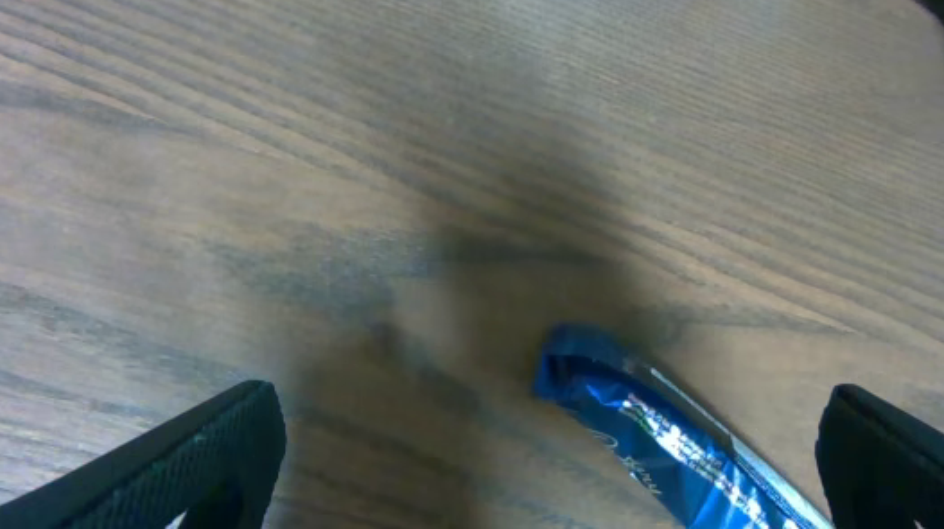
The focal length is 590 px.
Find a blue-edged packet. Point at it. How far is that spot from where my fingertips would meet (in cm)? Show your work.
Where the fingertips would meet: at (539, 414), depth ≈ 9.5 cm
Blue-edged packet: at (691, 463), depth ≈ 18.1 cm
Forward = object depth - fingertip depth = 18.1 - 9.5 = 8.6 cm
Right of the fingertips ≈ 4.7 cm
Down from the fingertips ≈ 4.6 cm
Total distance = sqrt(forward^2 + right^2 + down^2) = sqrt(8.6^2 + 4.7^2 + 4.6^2) = 10.8 cm
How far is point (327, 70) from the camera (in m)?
0.218
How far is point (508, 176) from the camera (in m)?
0.219
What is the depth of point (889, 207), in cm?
25.7
